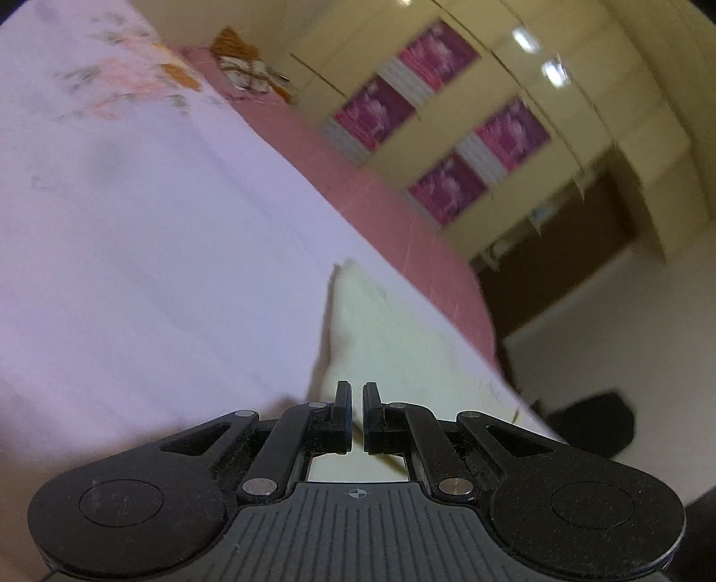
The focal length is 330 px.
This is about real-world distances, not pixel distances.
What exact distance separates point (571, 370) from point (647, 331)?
0.800 m

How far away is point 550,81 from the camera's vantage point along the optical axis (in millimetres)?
1588

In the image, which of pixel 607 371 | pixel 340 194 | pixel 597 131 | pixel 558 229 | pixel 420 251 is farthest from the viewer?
pixel 558 229

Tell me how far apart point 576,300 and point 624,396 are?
4.262ft

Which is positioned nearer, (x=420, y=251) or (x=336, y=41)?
(x=420, y=251)

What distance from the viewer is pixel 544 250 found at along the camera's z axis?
275.2 centimetres

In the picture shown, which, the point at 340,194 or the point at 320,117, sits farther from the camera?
the point at 320,117

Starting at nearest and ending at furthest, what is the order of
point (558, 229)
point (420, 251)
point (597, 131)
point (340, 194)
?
1. point (340, 194)
2. point (420, 251)
3. point (597, 131)
4. point (558, 229)

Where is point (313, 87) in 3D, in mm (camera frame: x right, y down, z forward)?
(-307, -1523, 1919)

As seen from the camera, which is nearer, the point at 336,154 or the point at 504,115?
the point at 336,154

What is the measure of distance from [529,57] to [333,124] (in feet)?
4.794

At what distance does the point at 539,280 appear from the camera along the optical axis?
2.930 m

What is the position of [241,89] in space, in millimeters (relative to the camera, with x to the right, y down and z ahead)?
(-521, -984, 1197)

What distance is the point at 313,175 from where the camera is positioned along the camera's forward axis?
1149 millimetres

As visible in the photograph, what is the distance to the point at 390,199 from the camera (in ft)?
5.136

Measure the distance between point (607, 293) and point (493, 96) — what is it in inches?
84.23

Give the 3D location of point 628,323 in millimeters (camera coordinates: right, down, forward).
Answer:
(2334, 108, 2224)

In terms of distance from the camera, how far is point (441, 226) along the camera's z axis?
2.361 meters

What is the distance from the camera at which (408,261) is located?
1202mm

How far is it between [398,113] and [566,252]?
200.6 cm

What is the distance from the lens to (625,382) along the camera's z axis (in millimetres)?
1957

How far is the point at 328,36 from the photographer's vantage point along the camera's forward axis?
1694mm

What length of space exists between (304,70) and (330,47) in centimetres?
24.6
